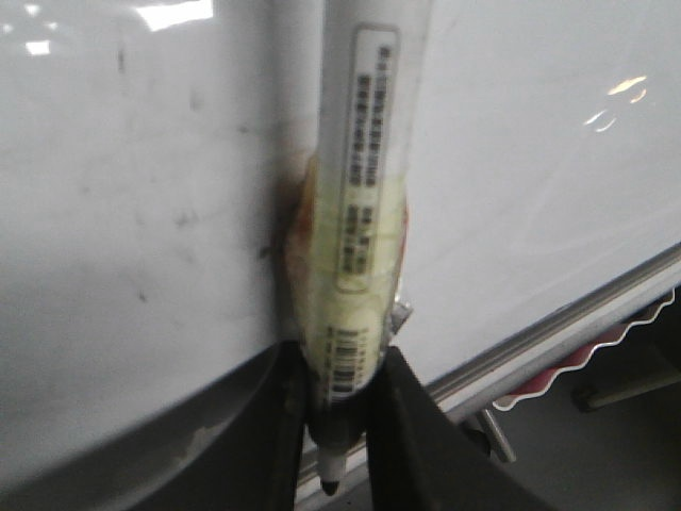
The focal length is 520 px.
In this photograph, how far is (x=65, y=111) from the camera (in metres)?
0.08

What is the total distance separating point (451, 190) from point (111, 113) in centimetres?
8.3

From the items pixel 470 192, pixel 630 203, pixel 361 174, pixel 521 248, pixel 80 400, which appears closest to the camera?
pixel 361 174

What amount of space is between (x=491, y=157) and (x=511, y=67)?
23mm

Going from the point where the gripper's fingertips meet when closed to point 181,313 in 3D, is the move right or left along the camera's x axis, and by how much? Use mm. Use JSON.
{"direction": "left", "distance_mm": 32}

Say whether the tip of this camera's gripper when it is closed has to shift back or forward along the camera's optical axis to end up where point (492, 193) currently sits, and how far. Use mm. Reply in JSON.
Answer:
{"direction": "forward", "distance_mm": 29}

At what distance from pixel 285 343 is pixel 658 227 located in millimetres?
167

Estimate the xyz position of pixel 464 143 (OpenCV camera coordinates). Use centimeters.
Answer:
(3.1, -2.3, 13.2)

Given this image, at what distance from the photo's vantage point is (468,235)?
5.78 inches

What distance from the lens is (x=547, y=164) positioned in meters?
0.15

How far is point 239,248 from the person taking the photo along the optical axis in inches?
4.28

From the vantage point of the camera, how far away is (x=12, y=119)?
0.260 ft

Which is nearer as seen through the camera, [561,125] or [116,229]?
[116,229]

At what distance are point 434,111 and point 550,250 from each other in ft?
0.25

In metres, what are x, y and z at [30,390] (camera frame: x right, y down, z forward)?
(-0.057, 0.029, 0.097)

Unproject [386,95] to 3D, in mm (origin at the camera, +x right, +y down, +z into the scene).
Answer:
(6, -19, 72)

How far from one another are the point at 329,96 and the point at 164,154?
3.6cm

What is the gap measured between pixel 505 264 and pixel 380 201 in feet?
0.31

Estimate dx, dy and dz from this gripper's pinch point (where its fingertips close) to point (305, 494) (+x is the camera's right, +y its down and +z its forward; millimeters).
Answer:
(-9, 37, 26)

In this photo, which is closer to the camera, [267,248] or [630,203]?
[267,248]

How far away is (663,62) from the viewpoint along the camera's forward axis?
0.16 metres

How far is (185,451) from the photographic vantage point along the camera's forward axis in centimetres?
12.2

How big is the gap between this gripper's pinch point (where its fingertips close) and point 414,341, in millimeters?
42

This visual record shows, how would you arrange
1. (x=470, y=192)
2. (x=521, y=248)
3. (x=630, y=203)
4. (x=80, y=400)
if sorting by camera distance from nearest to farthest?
1. (x=80, y=400)
2. (x=470, y=192)
3. (x=521, y=248)
4. (x=630, y=203)

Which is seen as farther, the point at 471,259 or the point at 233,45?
the point at 471,259

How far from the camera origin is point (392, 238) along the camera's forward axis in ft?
0.28

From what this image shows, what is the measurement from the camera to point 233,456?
7.2 cm
